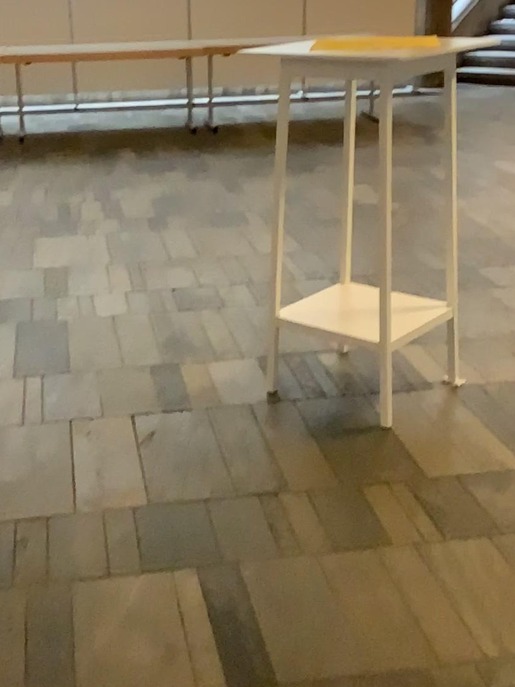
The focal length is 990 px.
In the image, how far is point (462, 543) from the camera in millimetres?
2645

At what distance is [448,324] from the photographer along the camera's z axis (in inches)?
160

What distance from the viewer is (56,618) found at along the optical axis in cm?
234

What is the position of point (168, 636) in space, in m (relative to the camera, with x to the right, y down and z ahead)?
(-0.20, 0.67, 2.28)

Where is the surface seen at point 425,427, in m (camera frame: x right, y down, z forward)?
(0.54, 0.27, 3.28)

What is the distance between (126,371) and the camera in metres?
3.69

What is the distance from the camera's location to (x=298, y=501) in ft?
9.31

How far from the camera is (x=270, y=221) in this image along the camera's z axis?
10.9ft

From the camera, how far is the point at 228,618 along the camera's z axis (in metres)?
2.35

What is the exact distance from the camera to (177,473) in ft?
9.77

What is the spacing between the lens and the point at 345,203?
3.73 m

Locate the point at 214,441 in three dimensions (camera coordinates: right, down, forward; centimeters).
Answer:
(-14, 31, 317)
